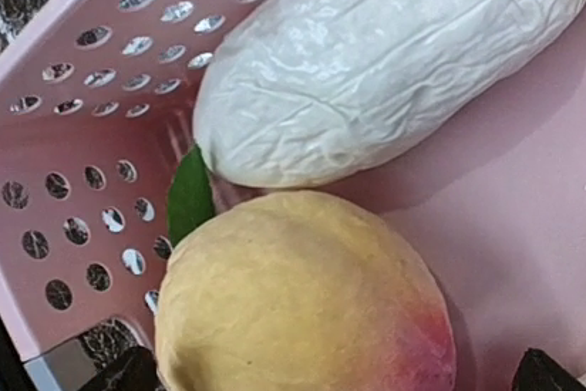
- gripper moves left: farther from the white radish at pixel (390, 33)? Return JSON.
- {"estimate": true}
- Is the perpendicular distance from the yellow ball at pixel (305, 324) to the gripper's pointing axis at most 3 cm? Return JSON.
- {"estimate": true}
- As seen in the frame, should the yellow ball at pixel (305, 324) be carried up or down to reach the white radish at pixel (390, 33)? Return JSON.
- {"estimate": "up"}
